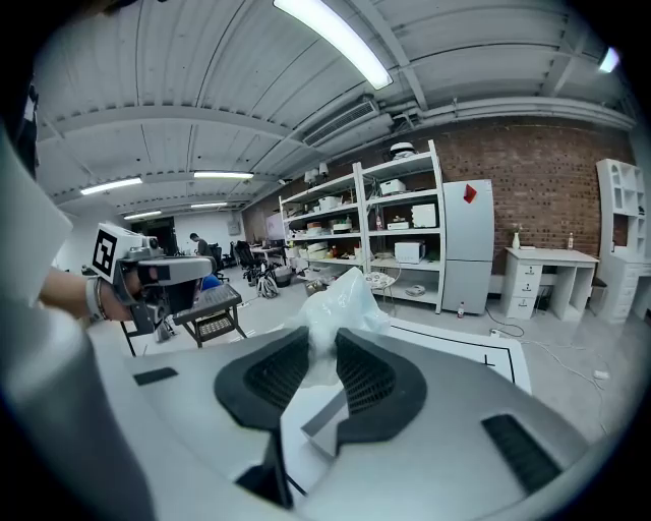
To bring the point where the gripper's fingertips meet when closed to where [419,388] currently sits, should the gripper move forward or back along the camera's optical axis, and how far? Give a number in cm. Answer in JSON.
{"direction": "back", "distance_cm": 5.7}

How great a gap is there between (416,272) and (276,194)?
4.397 m

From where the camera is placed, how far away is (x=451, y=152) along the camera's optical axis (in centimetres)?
150.1

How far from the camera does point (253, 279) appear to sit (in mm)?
3587

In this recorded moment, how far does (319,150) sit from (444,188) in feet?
6.880

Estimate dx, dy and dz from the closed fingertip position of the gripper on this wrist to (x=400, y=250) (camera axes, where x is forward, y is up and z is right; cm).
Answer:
(170.6, 13.2, 94.9)

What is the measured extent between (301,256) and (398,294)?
196.7cm

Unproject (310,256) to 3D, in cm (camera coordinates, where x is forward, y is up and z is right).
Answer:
(287.3, 0.4, -26.7)

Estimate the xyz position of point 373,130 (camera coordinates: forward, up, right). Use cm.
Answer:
(185.7, 188.2, 72.7)

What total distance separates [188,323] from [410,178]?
4.193 metres

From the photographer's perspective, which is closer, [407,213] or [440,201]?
[440,201]

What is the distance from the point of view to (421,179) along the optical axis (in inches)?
74.56

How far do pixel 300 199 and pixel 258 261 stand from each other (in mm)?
2616

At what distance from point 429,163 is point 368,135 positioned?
108.7 cm

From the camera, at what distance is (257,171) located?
3.632m

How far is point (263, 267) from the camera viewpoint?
4117 millimetres

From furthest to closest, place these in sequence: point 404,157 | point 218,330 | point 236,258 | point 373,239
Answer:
point 236,258 → point 373,239 → point 404,157 → point 218,330

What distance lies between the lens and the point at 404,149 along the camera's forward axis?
1450mm

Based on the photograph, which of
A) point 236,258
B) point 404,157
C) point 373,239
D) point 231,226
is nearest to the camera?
point 404,157

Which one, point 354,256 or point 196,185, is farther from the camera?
point 196,185

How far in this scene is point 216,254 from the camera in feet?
13.795

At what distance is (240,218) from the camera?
637.9 centimetres

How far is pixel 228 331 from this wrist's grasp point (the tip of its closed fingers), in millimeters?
1684

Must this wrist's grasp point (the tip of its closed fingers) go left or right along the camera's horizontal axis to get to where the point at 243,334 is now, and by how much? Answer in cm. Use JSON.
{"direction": "left", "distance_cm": 81.7}

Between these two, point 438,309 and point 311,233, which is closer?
point 438,309

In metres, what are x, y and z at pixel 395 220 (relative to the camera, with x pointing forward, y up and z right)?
(1.903, 0.487, 0.927)

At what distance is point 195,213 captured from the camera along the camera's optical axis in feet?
16.902
